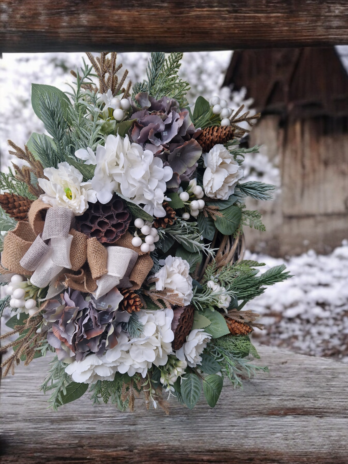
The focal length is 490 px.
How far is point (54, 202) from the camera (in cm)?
65.9
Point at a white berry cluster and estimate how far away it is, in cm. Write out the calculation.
Position in the image: (21, 295)
Edge pixels: (12, 276), (30, 315)
Size in the image = √((30 − 12)² + (315 − 276)²) = 43 px
Physical size ≈ 5.9 cm
Distance from the camera = focal length × physical size / size in the image = 490 × 5.9 / 43 = 67.2 cm
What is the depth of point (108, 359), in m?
0.686
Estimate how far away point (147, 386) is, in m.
0.749
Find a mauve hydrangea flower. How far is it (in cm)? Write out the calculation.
Position in the image: (84, 324)
Edge pixels: (48, 336), (126, 311)
Size in the image = √((126 − 48)² + (336 − 311)²) = 82 px
Physical size ≈ 11.1 cm
Distance from the camera = focal length × physical size / size in the image = 490 × 11.1 / 82 = 66.3 cm
